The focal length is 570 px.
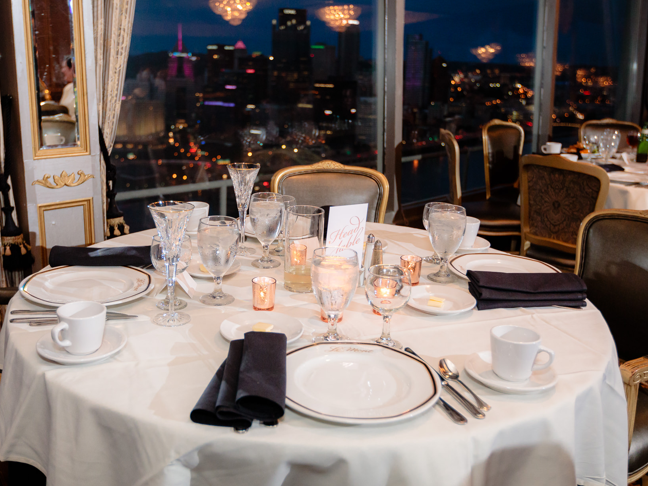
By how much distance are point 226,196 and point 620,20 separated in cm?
560

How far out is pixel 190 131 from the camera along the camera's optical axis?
3858 mm

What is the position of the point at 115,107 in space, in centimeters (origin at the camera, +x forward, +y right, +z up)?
(279, -104, 67)

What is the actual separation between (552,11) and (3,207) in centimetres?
517

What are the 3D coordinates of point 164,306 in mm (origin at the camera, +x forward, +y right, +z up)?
(1308, -368, -146)

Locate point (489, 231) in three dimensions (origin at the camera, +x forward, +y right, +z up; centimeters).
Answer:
(357, 102, 7)

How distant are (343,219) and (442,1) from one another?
4.24 metres

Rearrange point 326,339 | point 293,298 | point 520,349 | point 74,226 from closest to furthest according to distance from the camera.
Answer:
point 520,349 < point 326,339 < point 293,298 < point 74,226

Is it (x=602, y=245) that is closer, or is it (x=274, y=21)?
(x=602, y=245)

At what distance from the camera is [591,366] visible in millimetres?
1088

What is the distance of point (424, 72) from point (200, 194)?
2.22 m

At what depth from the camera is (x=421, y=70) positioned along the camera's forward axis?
481 centimetres

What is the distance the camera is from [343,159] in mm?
4718

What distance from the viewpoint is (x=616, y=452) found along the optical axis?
3.75 feet

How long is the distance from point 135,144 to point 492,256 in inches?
103

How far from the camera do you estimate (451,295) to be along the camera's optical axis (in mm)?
1397

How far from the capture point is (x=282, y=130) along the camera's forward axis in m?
4.33

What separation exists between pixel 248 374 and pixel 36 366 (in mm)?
425

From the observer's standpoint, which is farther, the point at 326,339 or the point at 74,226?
the point at 74,226

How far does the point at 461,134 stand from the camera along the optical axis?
5518mm

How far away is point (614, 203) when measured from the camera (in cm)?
306

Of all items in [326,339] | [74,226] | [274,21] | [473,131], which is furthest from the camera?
[473,131]

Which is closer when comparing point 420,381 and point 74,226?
point 420,381
